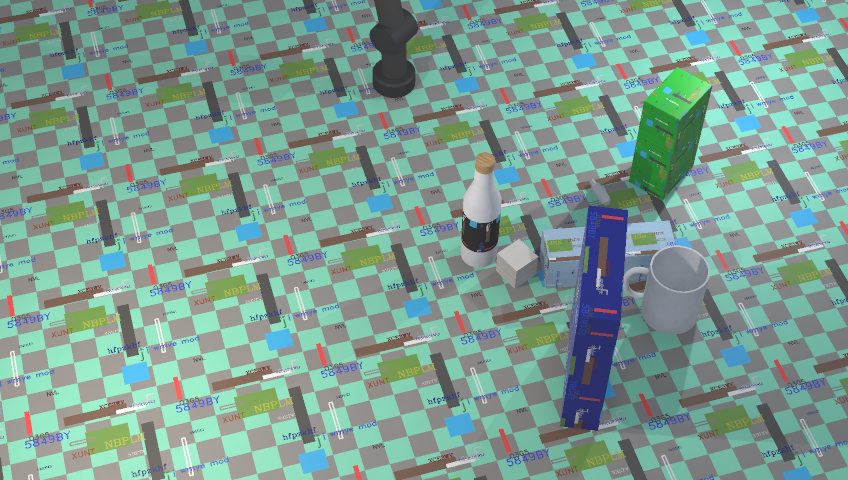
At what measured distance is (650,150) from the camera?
2.410 m

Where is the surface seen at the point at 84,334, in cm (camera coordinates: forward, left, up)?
(228.6, 53.1, -14.8)

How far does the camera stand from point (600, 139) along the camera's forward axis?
2559 millimetres

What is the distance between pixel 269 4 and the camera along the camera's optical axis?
9.060ft

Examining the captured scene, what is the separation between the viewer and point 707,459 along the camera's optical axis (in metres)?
2.163

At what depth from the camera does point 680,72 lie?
2384 mm

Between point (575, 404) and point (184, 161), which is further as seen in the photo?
point (184, 161)

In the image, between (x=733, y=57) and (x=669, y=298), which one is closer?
(x=669, y=298)

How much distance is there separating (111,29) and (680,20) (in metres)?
1.064

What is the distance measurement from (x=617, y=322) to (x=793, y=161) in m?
0.723

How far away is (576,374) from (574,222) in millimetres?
424

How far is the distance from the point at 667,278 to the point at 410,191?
0.460 m

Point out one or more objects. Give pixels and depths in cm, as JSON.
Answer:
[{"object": "bottle", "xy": [481, 215], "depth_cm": 227.5}, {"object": "plug", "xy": [599, 192], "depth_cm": 246.1}]

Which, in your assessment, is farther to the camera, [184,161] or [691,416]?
[184,161]

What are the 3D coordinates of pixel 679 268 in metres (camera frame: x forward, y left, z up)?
(2.311, -0.404, -0.045)

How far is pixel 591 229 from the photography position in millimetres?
2064

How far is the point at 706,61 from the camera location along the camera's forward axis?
2684 millimetres

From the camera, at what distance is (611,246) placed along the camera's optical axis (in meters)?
2.045
